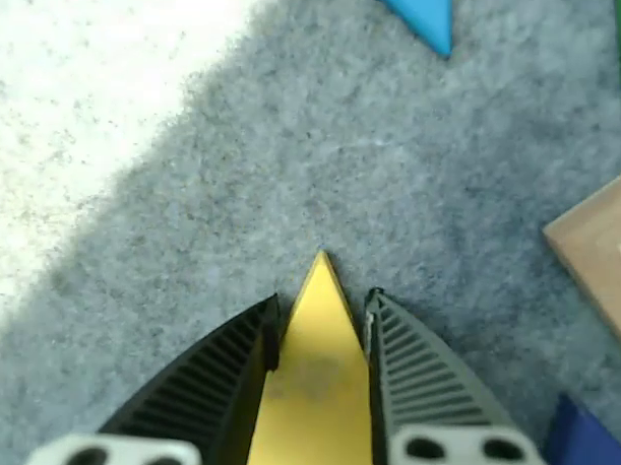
Operator: Range to the surface at (x=138, y=85)? Report lengths in mm.
Robot: 105
Operator: Looking at this photo, is the surface at (x=306, y=306) farther from the camera than the surface at (x=133, y=423)?
Robot: Yes
Operator: If you stretched a string from the surface at (x=547, y=100) straight to the surface at (x=138, y=85), how long would it be? Report lengths in mm.
Robot: 90
Operator: How far back from the lens is the surface at (x=542, y=362)? Report lengths in mm.
Robot: 123
Operator: What depth does the camera see the surface at (x=34, y=178) at? Report lengths in mm.
Robot: 113
